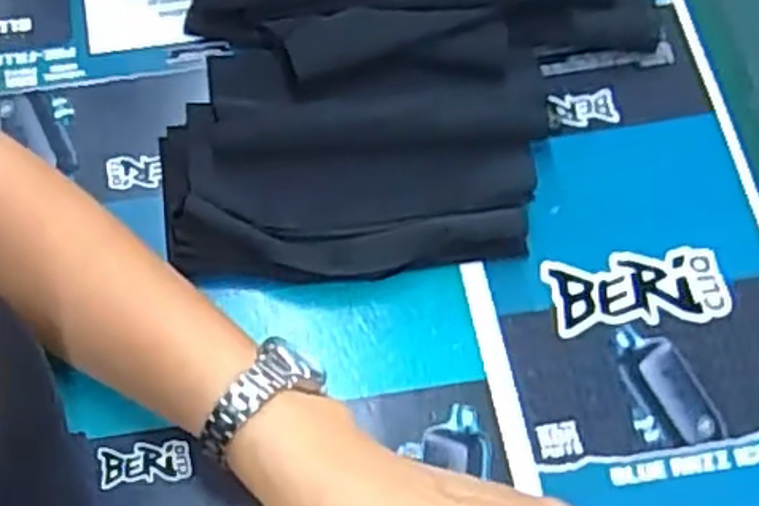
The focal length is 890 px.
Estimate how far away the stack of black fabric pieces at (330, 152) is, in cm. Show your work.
Endpoints: (160, 162), (535, 172)
Real size ~ 18.8 cm
Apparent size = sqrt((535 - 160)**2 + (172 - 162)**2) = 375 px
Distance from the camera = focal length * real size / apparent size = 890 * 18.8 / 375 = 44.6 cm
